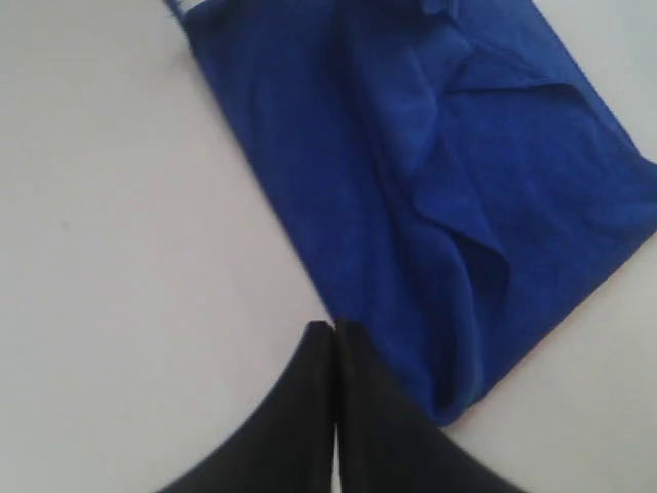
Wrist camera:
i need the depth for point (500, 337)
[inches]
approx. 12.2 in

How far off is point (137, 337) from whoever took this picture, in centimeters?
approx. 27.6 cm

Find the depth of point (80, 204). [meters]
approx. 0.294 m

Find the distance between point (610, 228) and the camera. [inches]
approx. 13.7 in

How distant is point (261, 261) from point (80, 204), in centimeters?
approx. 10.8 cm

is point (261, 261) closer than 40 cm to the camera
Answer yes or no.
yes

